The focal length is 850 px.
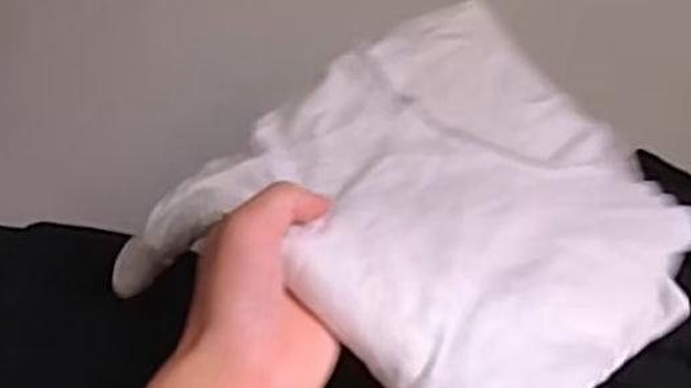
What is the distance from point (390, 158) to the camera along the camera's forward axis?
0.496 m

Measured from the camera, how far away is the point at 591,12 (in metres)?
0.728

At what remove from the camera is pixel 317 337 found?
0.388 meters

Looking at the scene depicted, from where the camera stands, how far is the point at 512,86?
1.727 ft

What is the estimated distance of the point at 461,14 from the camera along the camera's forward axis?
54.7cm

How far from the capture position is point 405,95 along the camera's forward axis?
1.697 ft

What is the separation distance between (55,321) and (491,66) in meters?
0.315

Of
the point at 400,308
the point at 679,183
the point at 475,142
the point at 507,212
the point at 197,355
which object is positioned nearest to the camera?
the point at 197,355

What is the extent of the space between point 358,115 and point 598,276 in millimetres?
168

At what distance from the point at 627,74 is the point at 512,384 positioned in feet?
1.398

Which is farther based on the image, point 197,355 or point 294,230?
point 294,230

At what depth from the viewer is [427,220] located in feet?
1.446

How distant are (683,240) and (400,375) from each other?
20.7 cm

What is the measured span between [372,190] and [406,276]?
70mm

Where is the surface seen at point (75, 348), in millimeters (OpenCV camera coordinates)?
(-171, 98, 545)

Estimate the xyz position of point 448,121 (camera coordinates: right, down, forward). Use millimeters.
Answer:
(63, -44, 517)

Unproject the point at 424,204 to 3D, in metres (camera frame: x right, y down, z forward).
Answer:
(0.042, 0.005, 0.455)

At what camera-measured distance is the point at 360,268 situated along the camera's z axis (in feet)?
1.315

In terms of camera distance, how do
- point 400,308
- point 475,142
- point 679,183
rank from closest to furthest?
1. point 400,308
2. point 475,142
3. point 679,183

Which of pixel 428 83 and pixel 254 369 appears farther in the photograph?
pixel 428 83

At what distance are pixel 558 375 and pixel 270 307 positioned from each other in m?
0.145

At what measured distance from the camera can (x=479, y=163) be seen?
500 mm

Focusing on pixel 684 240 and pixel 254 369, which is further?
pixel 684 240
